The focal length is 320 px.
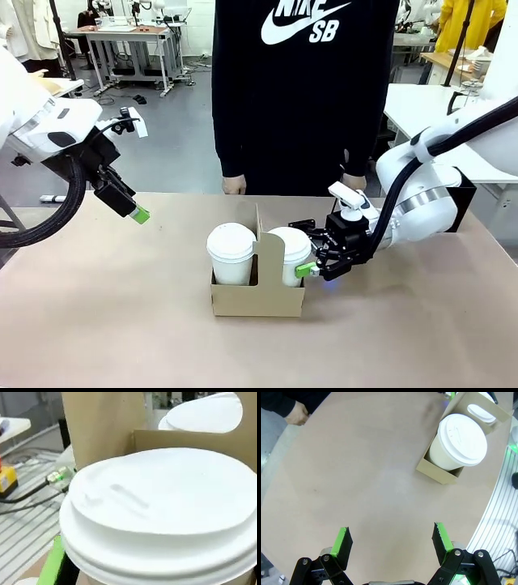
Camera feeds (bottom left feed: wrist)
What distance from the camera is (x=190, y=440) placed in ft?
0.61

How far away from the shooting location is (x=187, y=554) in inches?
3.42

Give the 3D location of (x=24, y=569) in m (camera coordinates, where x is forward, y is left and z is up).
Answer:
(0.553, 0.190, -0.149)

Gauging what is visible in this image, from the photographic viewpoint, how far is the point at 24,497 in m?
0.70

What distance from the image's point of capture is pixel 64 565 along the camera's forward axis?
116 millimetres

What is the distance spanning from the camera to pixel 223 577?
85mm

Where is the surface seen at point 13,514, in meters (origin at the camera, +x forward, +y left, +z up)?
(0.717, 0.268, -0.065)

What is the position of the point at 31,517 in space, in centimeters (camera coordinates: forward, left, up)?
(70.1, 21.9, -6.8)

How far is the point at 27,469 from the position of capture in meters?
0.92

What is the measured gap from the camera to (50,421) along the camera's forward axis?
3.85 m

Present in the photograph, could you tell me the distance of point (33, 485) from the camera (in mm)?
826

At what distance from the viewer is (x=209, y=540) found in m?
0.09
